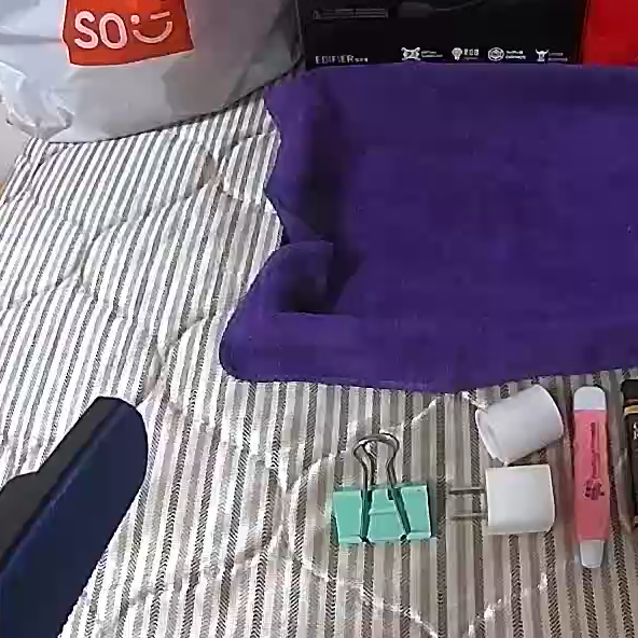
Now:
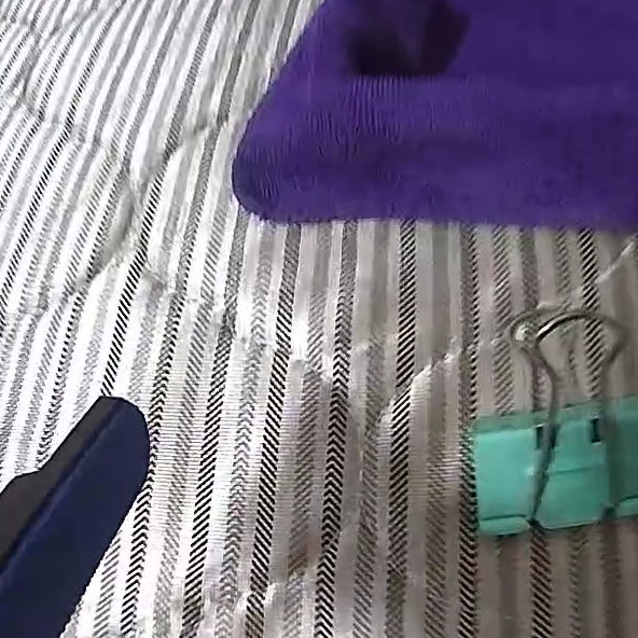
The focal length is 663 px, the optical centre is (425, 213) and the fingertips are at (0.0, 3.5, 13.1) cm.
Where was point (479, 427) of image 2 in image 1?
[337, 491]
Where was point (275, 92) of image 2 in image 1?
[242, 308]
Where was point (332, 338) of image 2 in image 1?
[271, 444]
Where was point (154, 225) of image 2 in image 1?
[173, 376]
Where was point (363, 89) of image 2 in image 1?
[291, 319]
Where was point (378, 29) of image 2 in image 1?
[302, 280]
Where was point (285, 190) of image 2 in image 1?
[247, 365]
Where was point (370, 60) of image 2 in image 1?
[296, 301]
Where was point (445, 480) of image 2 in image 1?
[323, 516]
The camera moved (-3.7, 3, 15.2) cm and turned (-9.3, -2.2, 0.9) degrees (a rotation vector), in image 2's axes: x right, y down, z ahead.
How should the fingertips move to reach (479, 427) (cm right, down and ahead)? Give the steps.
Match in image 1: (337, 491)
Lens distortion: too large to triangulate
Estimated depth ~ 14.0 cm
Right of the camera ~ 1.2 cm
Down from the camera ~ 4.7 cm
From the fingertips = (right, down, depth) - fingertips = (1.2, 4.7, 14.0) - (0.0, 3.5, 13.1) = (1.2, 1.2, 0.9) cm
Is that point where the fingertips would close? maybe
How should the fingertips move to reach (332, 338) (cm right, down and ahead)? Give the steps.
Match in image 1: (271, 444)
Lens distortion: too large to triangulate
Estimated depth ~ 16.3 cm
Right of the camera = (x - centre x) * depth / focal length = (332 - 425) * 16.3 / 663 = -2.3 cm
Down from the camera = (y - centre y) * depth / focal length = (338 - 213) * 16.3 / 663 = 3.1 cm
From the fingertips = (right, down, depth) - fingertips = (-2.3, 3.1, 16.3) - (0.0, 3.5, 13.1) = (-2.3, -0.4, 3.2) cm
Is that point where the fingertips would close? no
